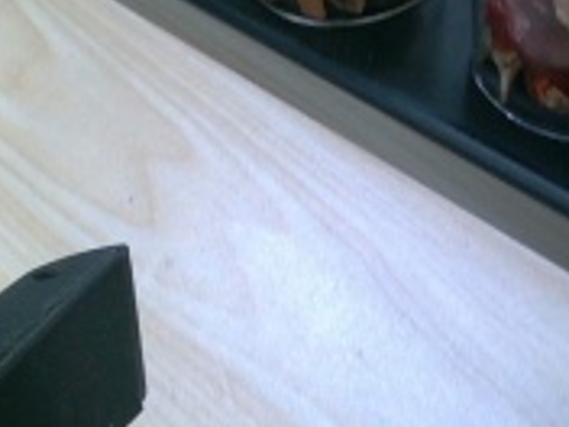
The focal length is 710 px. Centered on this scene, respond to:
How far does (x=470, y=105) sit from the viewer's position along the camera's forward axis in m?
0.18

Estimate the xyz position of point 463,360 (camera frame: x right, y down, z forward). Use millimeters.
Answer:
(40, 33, 152)

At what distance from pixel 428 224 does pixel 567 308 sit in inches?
1.60

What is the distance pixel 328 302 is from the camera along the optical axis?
0.17 m

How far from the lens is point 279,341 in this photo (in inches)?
6.57

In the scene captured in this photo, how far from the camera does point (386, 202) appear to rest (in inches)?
7.18

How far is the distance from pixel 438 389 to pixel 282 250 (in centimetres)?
5.4

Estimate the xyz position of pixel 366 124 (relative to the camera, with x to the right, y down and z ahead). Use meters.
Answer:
(0.024, -0.025, 0.199)

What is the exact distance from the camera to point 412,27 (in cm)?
20.2

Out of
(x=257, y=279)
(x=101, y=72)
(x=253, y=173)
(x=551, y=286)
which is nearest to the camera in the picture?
(x=551, y=286)

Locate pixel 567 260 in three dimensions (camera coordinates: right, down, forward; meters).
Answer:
(0.067, 0.011, 0.159)

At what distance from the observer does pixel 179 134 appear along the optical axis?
0.705ft

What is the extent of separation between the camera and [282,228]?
0.609 feet

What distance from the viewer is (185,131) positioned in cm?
21.5

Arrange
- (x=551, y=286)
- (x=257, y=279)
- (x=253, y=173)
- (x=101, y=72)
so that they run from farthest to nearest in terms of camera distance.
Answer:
(x=101, y=72) > (x=253, y=173) > (x=257, y=279) > (x=551, y=286)

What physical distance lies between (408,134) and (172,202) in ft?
0.22

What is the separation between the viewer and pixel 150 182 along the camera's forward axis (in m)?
0.21

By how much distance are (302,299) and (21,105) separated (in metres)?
0.12

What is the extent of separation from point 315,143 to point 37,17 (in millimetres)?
124

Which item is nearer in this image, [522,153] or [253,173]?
[522,153]

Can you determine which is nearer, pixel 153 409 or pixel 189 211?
pixel 153 409

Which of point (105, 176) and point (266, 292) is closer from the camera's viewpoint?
point (266, 292)

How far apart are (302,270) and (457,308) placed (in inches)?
1.58
